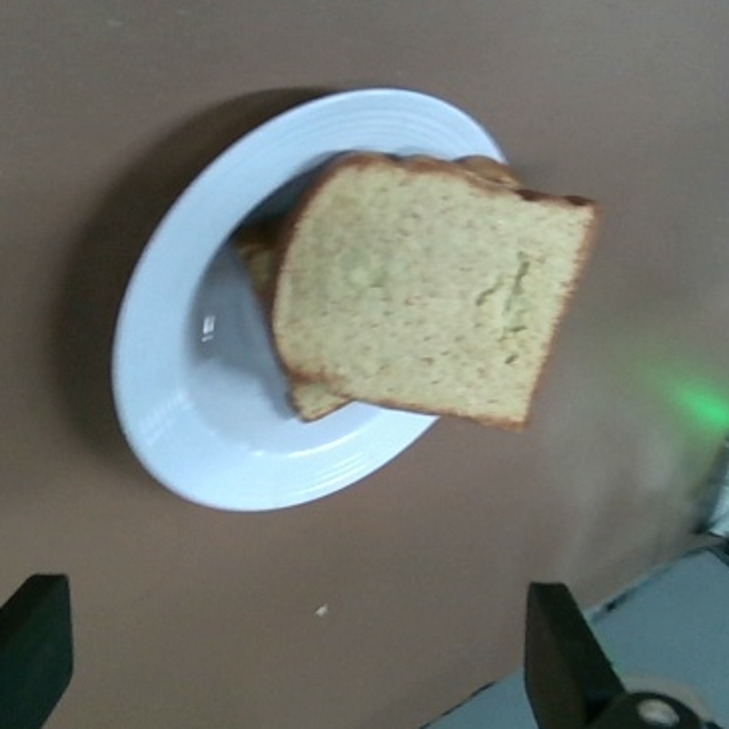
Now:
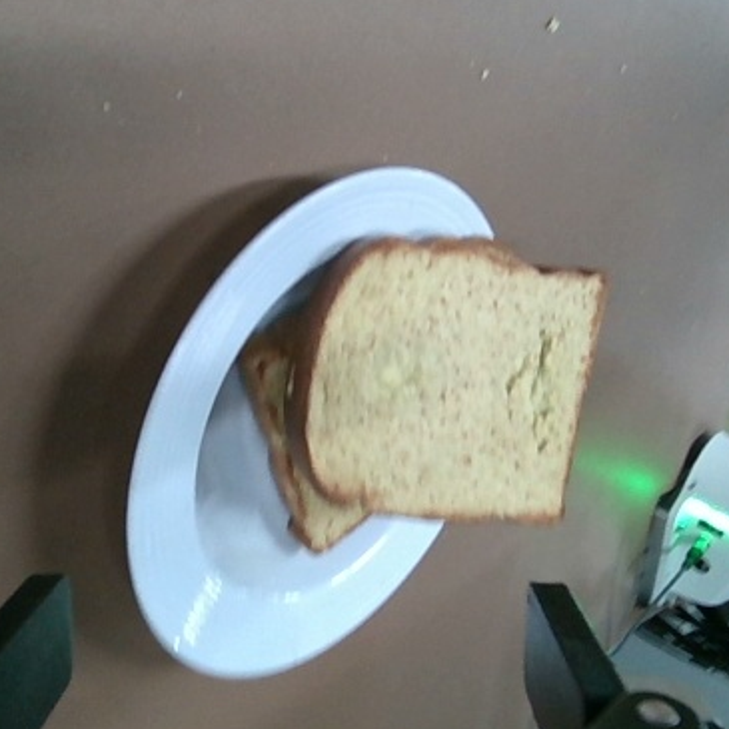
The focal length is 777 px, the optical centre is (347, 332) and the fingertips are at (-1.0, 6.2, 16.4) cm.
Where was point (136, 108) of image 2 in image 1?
[140, 26]
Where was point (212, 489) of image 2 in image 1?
[211, 354]
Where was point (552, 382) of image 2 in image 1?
[527, 302]
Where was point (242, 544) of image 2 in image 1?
[236, 403]
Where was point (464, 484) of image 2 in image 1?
[423, 381]
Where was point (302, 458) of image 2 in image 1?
[273, 339]
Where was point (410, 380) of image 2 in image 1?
[376, 284]
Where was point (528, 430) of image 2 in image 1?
[495, 343]
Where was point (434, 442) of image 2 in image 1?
[396, 341]
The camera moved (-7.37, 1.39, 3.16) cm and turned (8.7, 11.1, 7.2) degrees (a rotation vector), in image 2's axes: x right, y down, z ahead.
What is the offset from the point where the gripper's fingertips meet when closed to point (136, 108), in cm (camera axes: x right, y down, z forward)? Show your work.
Same point in image 1: (140, 26)
Lens distortion: small
With the camera's turn undone = (140, 26) rotated by (-8.7, -11.1, -7.2) degrees = (-50, 176)
Disparity in x = -50 - 136 = -186 px
Pixels from centre = -50 - 347 = -397 px
Depth = (focal length * move right - pixels from centre * move ahead) / disparity = (777 * (-7.37) - (-397) * 3.16) / (-186) = (-5726.49 - (-1254.52)) / (-186) = -4471.97 / (-186) = 24.0 cm
Right of the camera = (x - centre x) * depth / focal length = (136 - 347) * 24.0 / 777 = -6.5 cm
Down from the camera = (y - centre y) * depth / focal length = (108 - 332) * 24.0 / 777 = -6.9 cm
Offset = (right, down, depth) - fingertips = (-6.5, -6.9, 24.0) - (-1.0, 6.2, 16.4) = (-5.5, -13.1, 7.6) cm
Between the fingers? no
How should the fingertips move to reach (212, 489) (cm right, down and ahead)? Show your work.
Same point in image 1: (211, 354)
Lens distortion: small
With the camera's turn undone = (211, 354) rotated by (-8.7, -11.1, -7.2) degrees = (56, 506)
Disparity in x = 56 - 212 = -156 px
Pixels from centre = 56 - 347 = -291 px
Depth = (focal length * move right - pixels from centre * move ahead) / disparity = (777 * (-7.37) - (-291) * 3.16) / (-156) = (-5726.49 - (-919.56)) / (-156) = -4806.93 / (-156) = 30.8 cm
Right of the camera = (x - centre x) * depth / focal length = (212 - 347) * 30.8 / 777 = -5.4 cm
Down from the camera = (y - centre y) * depth / focal length = (489 - 332) * 30.8 / 777 = 6.2 cm
Offset = (right, down, depth) - fingertips = (-5.4, 6.2, 30.8) - (-1.0, 6.2, 16.4) = (-4.4, 0.0, 14.4) cm
Between the fingers? no
